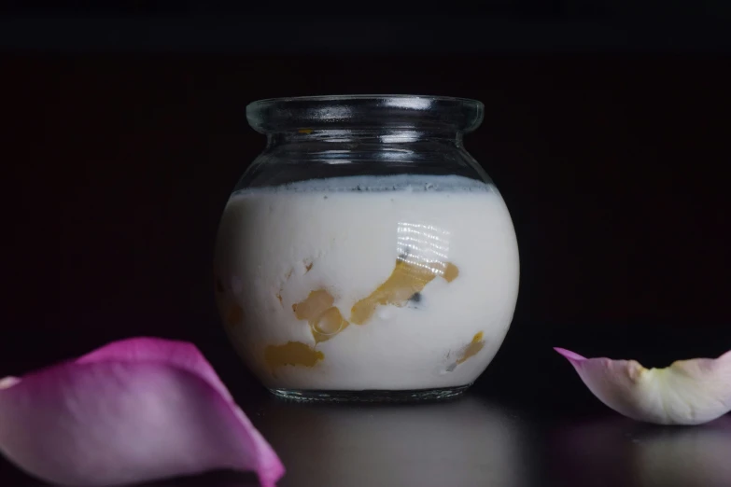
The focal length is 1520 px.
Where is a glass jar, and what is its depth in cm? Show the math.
Pixel: (366, 249)
Opposite edges: (358, 95), (374, 400)
Span in pixels = √((374 − 358)² + (400 − 95)²) = 305 px
Physical span ≈ 7.4 cm
Depth = focal length × physical span ÷ span in pixels = 1520 × 7.4 ÷ 305 = 36.9 cm
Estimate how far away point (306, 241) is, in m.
0.362
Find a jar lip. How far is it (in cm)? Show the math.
Pixel: (366, 113)
Opposite edges: (246, 113), (482, 113)
Span in pixels = 482 − 246 = 236 px
Physical span ≈ 5.9 cm
Depth = focal length × physical span ÷ span in pixels = 1520 × 5.9 ÷ 236 = 38.0 cm
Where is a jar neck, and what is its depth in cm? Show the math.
Pixel: (364, 137)
Opposite edges: (267, 137), (461, 135)
Span in pixels = √((461 − 267)² + (137 − 135)²) = 194 px
Physical span ≈ 4.9 cm
Depth = focal length × physical span ÷ span in pixels = 1520 × 4.9 ÷ 194 = 38.4 cm
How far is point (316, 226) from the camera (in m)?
0.362
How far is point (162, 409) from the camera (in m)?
0.288
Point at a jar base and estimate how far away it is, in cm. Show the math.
Pixel: (372, 395)
Opposite edges: (274, 395), (469, 387)
Span in pixels = √((469 − 274)² + (395 − 387)²) = 195 px
Physical span ≈ 4.8 cm
Depth = focal length × physical span ÷ span in pixels = 1520 × 4.8 ÷ 195 = 37.4 cm
